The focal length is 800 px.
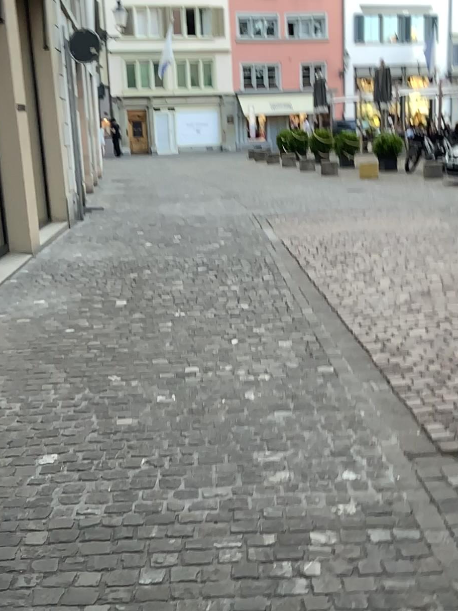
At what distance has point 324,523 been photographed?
2.80 meters

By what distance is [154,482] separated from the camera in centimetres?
318

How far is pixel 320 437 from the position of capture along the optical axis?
3.60m

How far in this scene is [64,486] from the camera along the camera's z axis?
125 inches

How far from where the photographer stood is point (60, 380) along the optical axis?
4.50m

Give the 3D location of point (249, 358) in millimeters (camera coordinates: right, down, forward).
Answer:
(120, 310, 4745)

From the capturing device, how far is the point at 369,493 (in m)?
3.02

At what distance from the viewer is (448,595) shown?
7.68 ft

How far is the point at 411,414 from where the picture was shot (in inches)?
152

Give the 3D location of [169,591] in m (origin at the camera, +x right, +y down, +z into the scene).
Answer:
(-0.17, 0.85, 2.40)

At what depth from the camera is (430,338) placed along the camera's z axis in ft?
15.7
